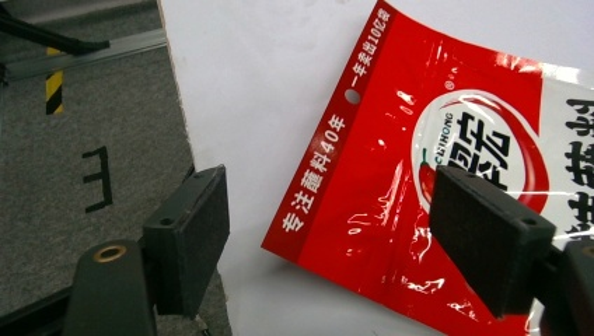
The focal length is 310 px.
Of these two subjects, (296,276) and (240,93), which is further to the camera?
(240,93)

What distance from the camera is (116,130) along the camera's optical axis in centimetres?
97.7

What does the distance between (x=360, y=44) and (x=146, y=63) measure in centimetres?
116.8

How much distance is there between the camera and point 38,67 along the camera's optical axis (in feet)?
3.670

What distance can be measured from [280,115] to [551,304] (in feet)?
0.431

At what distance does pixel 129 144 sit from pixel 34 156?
296 millimetres

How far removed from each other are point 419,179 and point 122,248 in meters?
0.120

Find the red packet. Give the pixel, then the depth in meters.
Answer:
(420, 174), 0.141 meters

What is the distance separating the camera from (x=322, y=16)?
0.203m

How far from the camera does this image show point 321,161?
0.454 ft

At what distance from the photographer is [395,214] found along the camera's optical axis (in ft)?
0.432

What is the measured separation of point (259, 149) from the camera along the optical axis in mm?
154

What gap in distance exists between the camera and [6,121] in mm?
1006

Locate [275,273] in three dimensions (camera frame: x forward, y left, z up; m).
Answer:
(0.125, 0.009, -0.043)

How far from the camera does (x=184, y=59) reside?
0.185m

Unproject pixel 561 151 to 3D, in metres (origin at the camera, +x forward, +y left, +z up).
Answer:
(0.144, -0.126, 0.008)

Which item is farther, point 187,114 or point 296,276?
point 187,114

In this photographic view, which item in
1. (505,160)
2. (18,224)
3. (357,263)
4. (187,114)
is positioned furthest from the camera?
(18,224)
